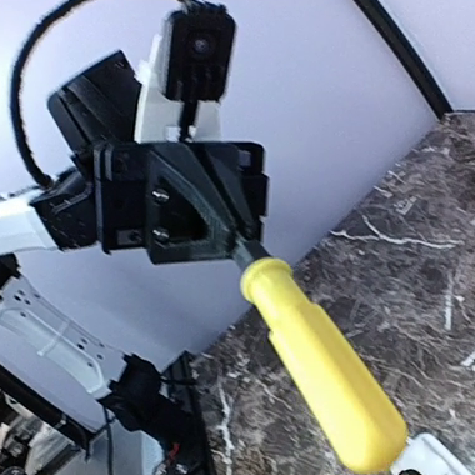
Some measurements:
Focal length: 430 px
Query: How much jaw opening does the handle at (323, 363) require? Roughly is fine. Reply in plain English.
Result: Close to 2 centimetres.
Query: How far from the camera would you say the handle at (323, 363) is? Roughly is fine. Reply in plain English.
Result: Close to 11 centimetres.
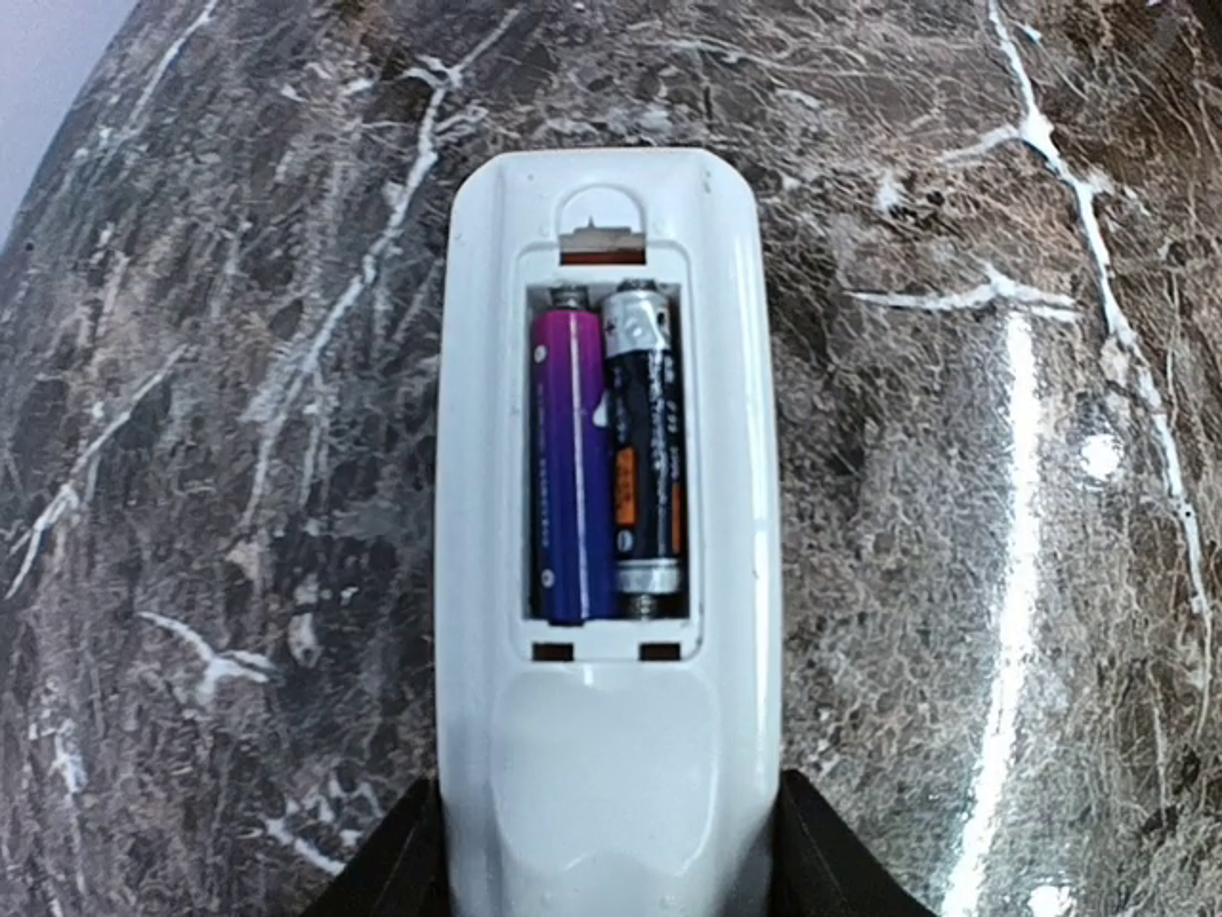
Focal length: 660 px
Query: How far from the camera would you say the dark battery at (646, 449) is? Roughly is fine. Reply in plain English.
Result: Close to 9 centimetres.
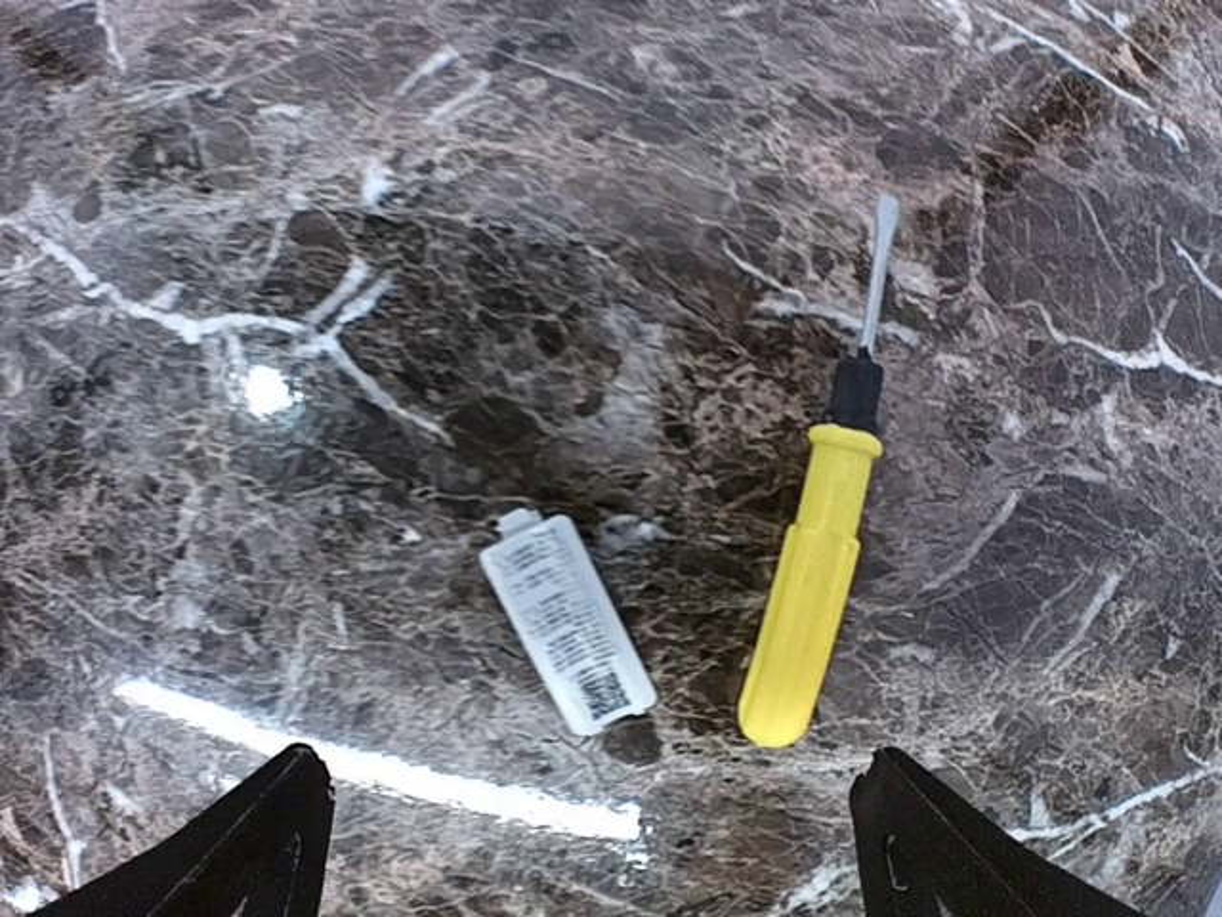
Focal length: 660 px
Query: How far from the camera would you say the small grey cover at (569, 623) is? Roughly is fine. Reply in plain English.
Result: Close to 16 centimetres.
